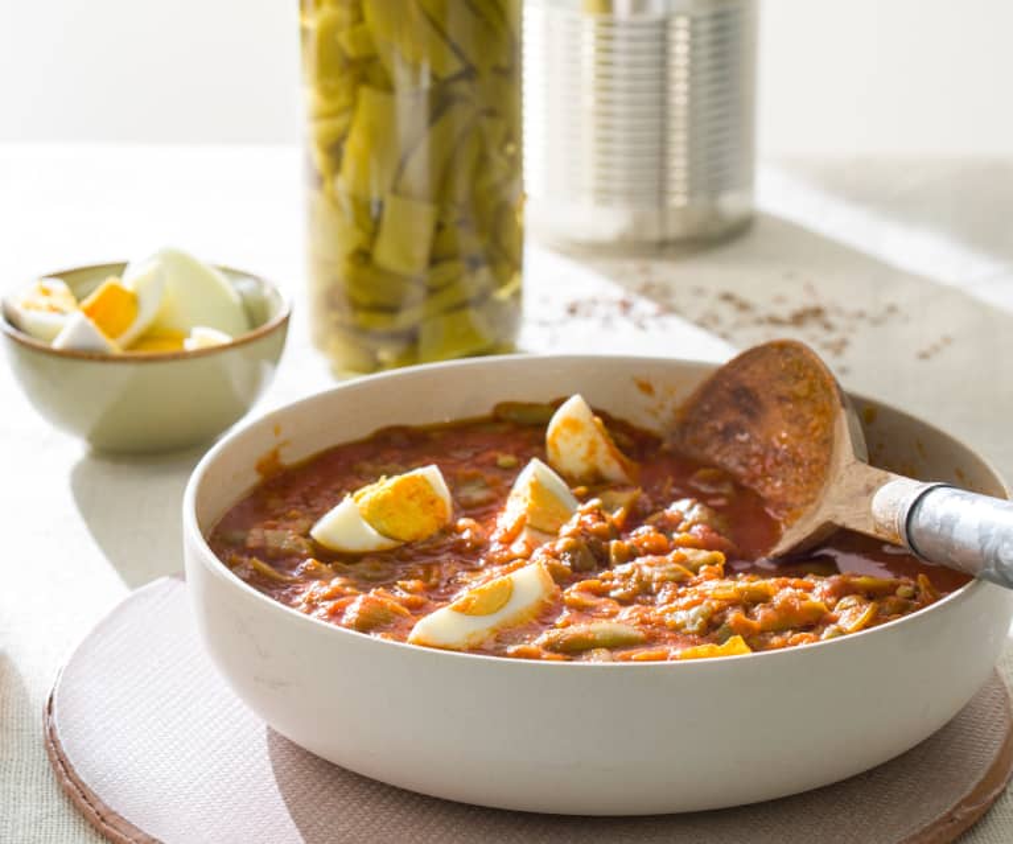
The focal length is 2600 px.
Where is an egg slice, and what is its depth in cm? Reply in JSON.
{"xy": [488, 609], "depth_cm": 79.0}
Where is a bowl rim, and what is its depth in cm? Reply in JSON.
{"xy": [420, 650], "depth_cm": 72.1}
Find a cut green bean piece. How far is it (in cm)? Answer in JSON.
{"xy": [404, 235], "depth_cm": 109.1}
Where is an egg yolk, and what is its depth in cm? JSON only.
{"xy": [403, 507], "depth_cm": 86.6}
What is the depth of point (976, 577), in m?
0.756
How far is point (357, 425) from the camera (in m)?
0.938
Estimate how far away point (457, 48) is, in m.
1.070
